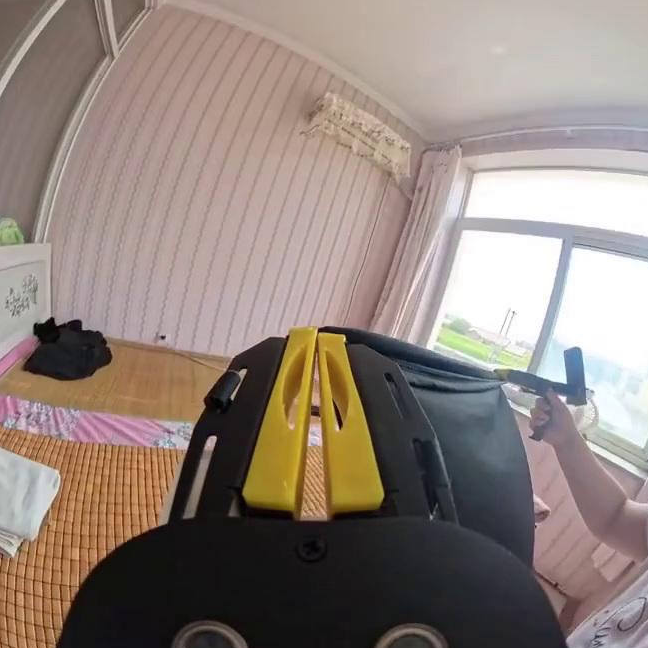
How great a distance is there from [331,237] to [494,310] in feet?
5.355

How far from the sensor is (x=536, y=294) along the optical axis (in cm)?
197.0

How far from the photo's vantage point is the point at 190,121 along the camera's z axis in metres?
1.563

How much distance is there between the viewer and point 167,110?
1.454m

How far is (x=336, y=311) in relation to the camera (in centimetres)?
273.0

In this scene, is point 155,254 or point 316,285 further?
point 316,285

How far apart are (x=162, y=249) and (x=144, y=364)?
0.819 metres

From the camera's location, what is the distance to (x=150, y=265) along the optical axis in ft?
5.837

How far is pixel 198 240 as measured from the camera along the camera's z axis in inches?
74.82

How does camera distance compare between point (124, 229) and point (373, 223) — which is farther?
point (373, 223)

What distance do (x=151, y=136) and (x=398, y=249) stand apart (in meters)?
2.391

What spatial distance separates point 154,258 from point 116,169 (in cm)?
70.8

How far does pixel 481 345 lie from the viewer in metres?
2.362

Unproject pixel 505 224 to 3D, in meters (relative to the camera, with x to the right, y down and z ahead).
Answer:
(1.702, -0.937, 2.221)

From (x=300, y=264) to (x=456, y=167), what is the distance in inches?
68.90

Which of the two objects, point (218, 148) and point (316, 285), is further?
point (316, 285)

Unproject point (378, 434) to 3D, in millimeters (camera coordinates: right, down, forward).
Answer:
(16, 31, 75)

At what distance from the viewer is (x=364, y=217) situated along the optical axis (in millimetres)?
2521

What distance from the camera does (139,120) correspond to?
1.386 meters

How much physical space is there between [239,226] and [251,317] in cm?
75.1

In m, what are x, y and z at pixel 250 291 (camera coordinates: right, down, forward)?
(-0.598, -0.265, 2.231)
